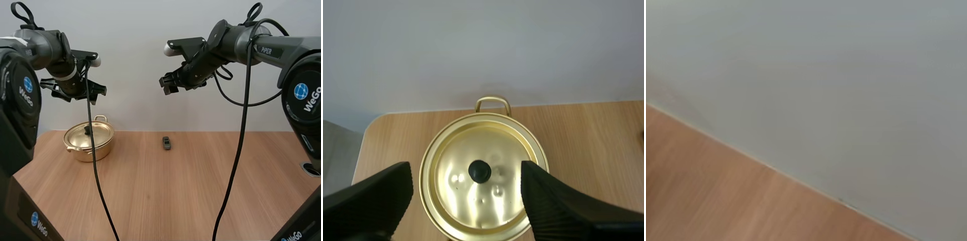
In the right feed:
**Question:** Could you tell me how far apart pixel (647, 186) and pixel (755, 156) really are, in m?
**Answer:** ~0.094 metres

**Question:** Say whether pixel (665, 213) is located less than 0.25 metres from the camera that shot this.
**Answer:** No

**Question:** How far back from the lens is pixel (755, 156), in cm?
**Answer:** ~42.8 centimetres

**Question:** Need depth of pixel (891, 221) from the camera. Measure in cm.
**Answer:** ~38.0 centimetres

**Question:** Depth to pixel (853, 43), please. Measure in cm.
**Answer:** ~24.5 centimetres

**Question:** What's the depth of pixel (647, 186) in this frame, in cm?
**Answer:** ~41.9 centimetres

